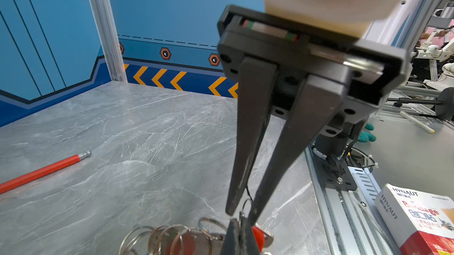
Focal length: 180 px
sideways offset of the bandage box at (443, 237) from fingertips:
Right by 27 centimetres
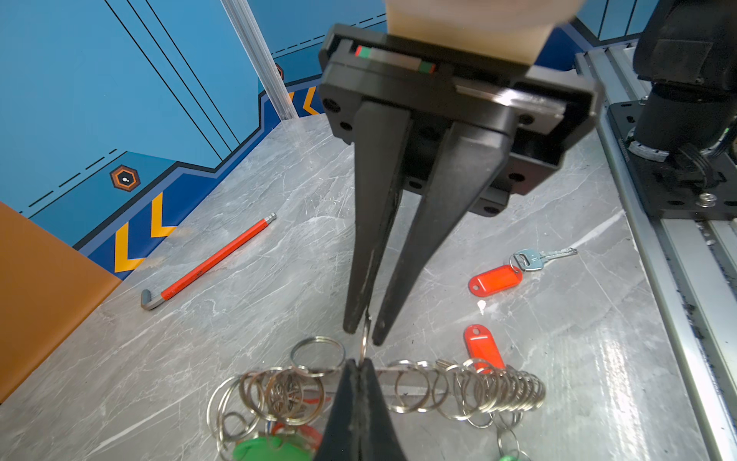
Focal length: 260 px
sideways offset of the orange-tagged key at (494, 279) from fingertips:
Right by 13 centimetres
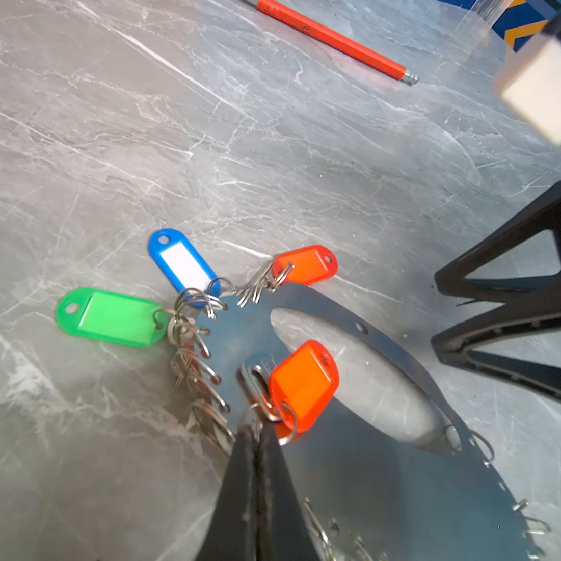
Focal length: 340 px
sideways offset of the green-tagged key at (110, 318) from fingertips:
Left by 7 centimetres
